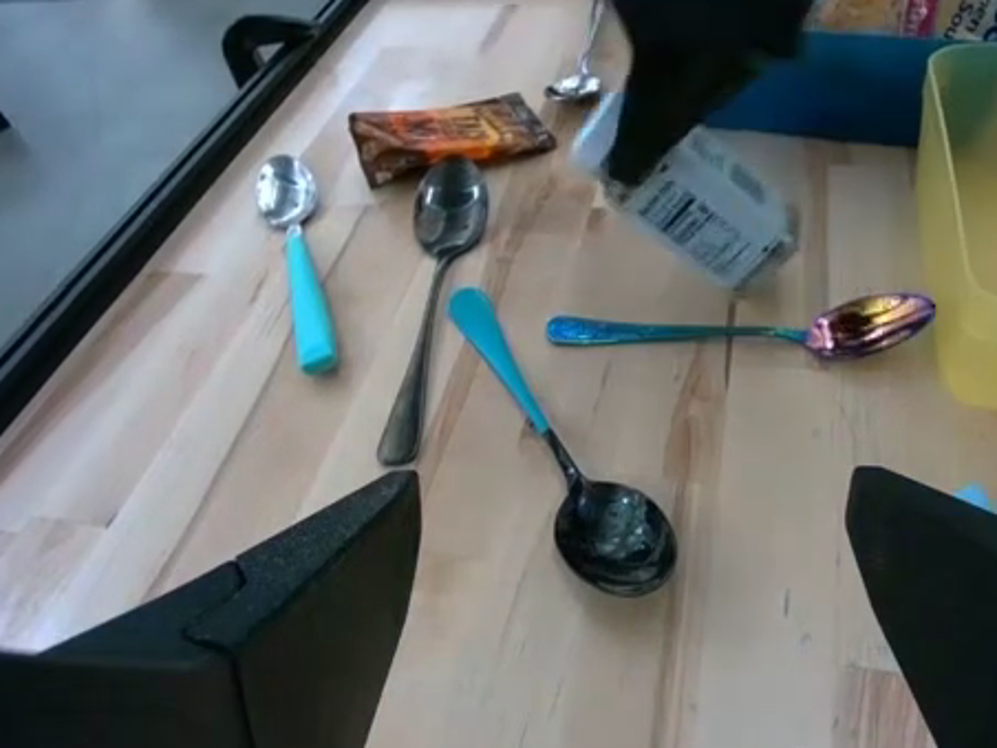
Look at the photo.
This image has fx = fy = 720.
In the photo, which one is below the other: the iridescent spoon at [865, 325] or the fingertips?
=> The fingertips.
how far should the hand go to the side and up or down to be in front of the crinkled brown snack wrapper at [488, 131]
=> Left 6.6 cm, up 4.5 cm.
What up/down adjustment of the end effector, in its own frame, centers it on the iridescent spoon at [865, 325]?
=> Down 3.2 cm.
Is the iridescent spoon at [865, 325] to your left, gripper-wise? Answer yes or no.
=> No.
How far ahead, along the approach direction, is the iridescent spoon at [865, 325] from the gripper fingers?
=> Approximately 20.7 cm.
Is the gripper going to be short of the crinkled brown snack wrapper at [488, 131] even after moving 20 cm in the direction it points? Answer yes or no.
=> Yes.
